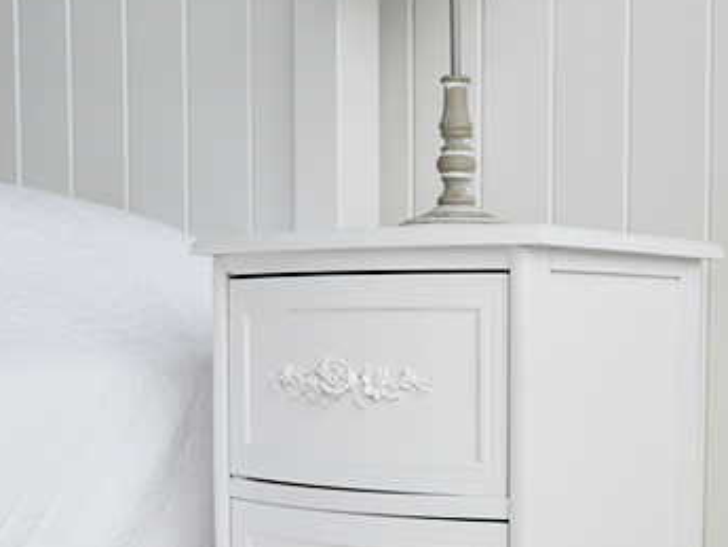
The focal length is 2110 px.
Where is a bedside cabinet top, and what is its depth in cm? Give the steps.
Position in the image: (456, 239)
Opposite edges: (195, 243), (718, 248)
Span in the image = √((718 - 195)² + (248 - 243)²) = 523 px
Physical span ≈ 38.4 cm
Distance from the camera = focal length · physical span / span in the image = 2110 · 38.4 / 523 = 154.9 cm
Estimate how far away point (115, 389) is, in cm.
171.6
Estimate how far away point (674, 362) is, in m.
1.727
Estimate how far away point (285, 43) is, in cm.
206.6
